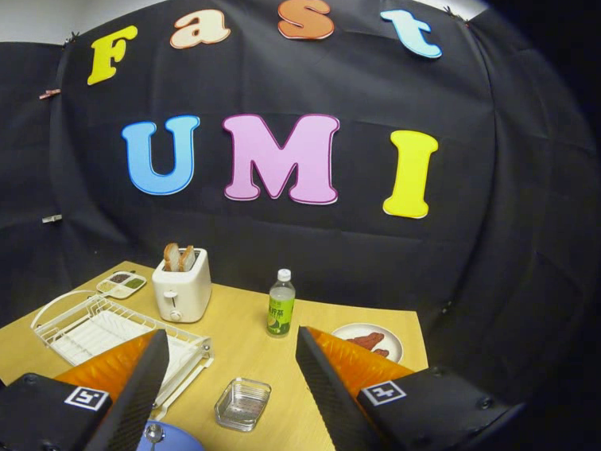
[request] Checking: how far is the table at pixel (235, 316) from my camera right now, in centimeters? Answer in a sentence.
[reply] It's roughly 67.2 cm from the lens.
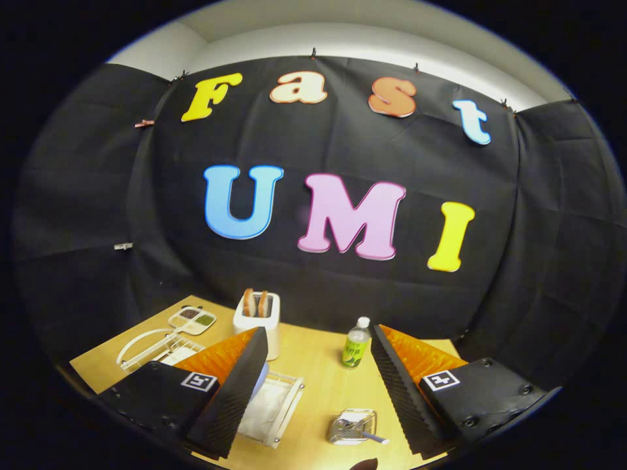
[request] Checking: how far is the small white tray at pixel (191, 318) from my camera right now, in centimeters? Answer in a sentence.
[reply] It's roughly 61.5 cm from the lens.
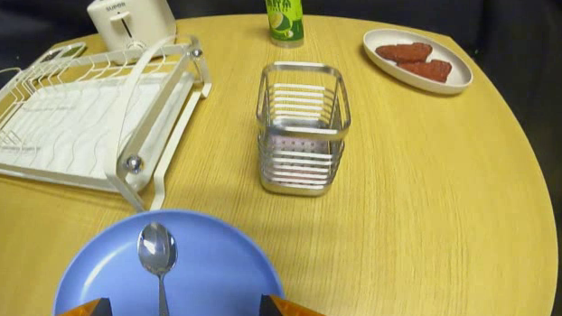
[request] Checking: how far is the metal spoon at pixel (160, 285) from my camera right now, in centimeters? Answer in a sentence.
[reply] It's roughly 21.2 cm from the lens.
